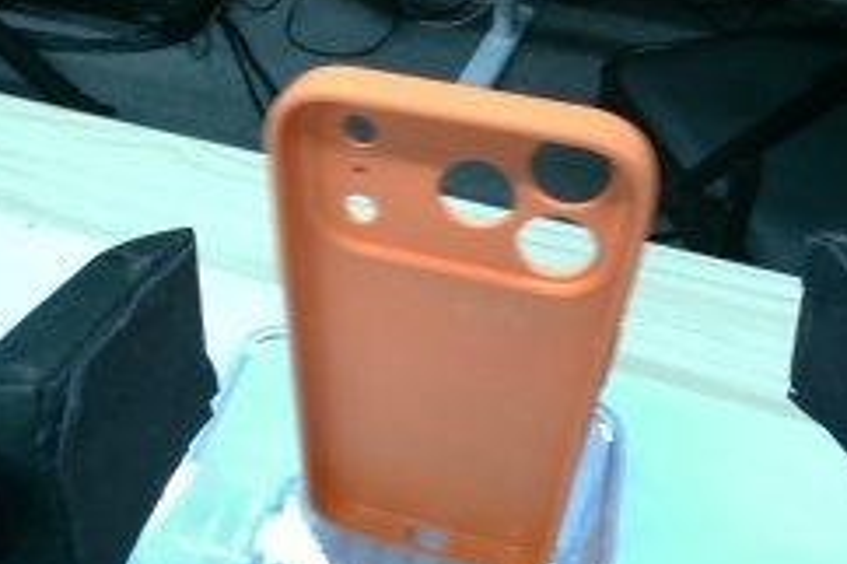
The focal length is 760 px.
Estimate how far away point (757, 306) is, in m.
0.345
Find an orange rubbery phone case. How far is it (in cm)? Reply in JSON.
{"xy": [456, 303], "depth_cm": 17.0}
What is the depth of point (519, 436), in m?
0.193
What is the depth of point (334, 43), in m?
1.670
